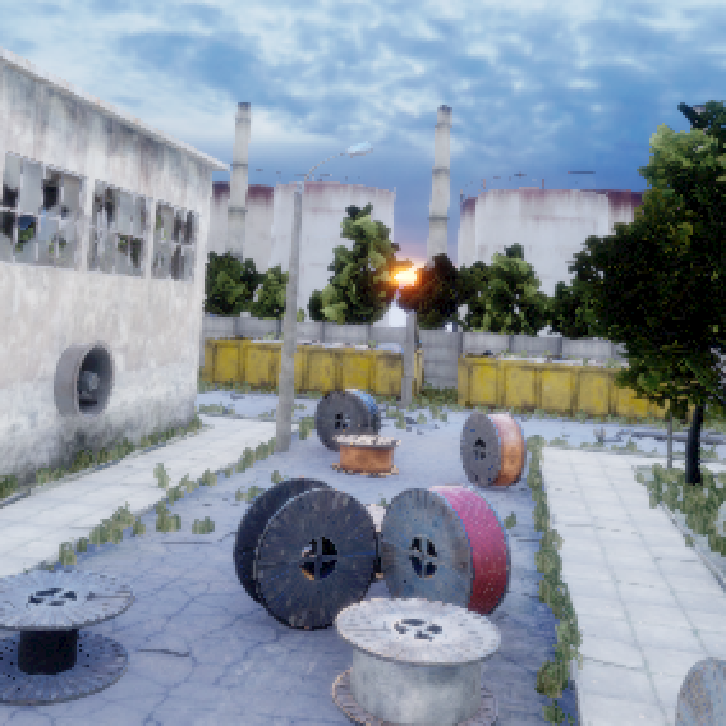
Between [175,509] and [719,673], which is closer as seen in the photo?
[719,673]

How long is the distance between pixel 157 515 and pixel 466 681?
10.2 m

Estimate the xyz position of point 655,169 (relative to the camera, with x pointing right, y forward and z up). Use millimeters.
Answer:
(9199, 25370, 6176)

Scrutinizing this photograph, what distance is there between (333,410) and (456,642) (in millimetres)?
17527

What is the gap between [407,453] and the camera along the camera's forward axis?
2891 centimetres

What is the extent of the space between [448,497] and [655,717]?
12.8 ft

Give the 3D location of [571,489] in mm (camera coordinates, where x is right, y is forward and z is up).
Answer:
(5982, 24705, -3439)

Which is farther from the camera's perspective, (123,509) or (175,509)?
(175,509)

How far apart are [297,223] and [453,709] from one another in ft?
61.9

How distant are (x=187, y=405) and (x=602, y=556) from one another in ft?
56.0

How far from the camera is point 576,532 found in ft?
65.6

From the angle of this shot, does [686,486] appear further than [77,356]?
Yes

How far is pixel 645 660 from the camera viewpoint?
13.0 m

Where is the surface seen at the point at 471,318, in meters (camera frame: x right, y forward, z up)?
(7.03, 53.63, 3.22)

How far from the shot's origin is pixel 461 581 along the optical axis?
509 inches

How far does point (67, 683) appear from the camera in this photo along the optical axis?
1081 centimetres

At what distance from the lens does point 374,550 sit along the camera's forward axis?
13.6m

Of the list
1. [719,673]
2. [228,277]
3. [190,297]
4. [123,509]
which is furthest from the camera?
[228,277]

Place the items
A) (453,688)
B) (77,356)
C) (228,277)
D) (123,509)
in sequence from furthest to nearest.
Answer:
(228,277)
(77,356)
(123,509)
(453,688)

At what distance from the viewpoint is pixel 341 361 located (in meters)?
44.3

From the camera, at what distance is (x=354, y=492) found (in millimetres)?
22556

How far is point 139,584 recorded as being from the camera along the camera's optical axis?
14.6 m

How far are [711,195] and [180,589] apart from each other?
11.0m
